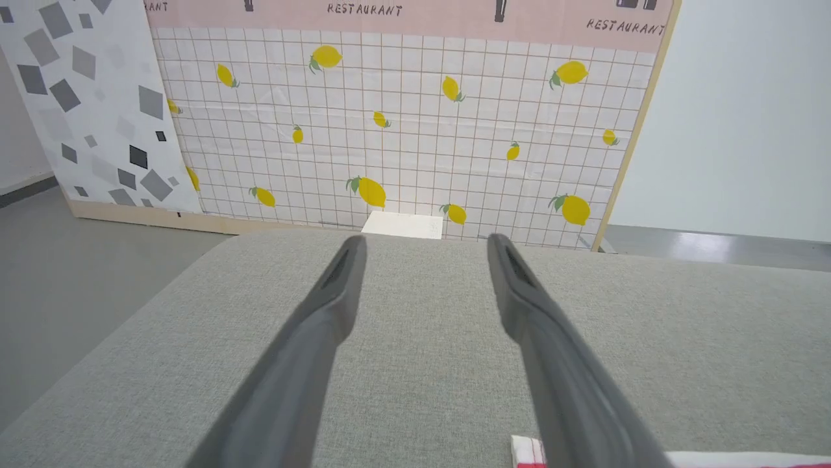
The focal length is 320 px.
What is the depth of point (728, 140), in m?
0.929
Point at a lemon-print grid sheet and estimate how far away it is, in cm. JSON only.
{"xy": [434, 155], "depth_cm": 87.0}
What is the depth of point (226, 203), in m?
1.024
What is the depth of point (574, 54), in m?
0.724
